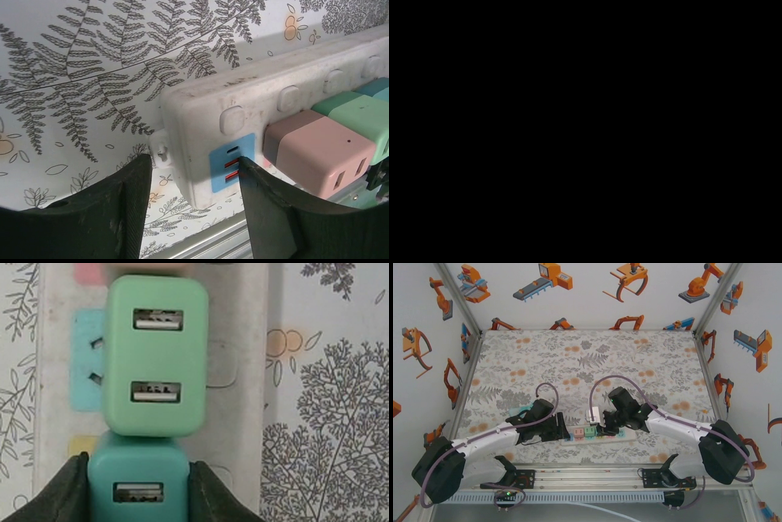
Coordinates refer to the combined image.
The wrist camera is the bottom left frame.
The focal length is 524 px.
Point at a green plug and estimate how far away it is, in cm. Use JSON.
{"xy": [157, 353], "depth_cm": 12.9}
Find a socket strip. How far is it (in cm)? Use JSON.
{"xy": [245, 287], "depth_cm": 17.6}
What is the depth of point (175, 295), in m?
0.129
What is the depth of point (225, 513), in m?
0.101
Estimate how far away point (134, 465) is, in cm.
12.9
